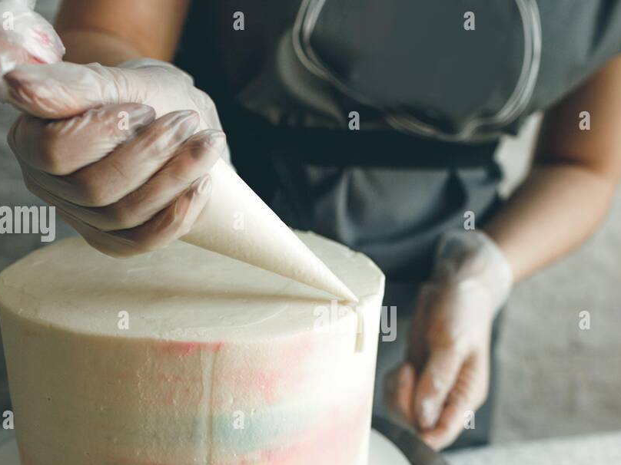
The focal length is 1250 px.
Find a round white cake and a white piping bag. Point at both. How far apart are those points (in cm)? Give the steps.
Round white cake: at (186, 404), depth ≈ 59.0 cm
White piping bag: at (256, 235), depth ≈ 60.4 cm
Gap in the image plane ≈ 8.7 cm
Depth gap = 60.4 - 59.0 = 1.4 cm
Straight-line distance = √(gap in the image plane² + depth gap²) = √(8.7² + 1.4²) = 8.8 cm
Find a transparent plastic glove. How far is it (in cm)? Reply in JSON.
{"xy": [116, 149], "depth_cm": 54.9}
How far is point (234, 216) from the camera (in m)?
0.59
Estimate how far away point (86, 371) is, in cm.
58.9
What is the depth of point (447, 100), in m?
0.81
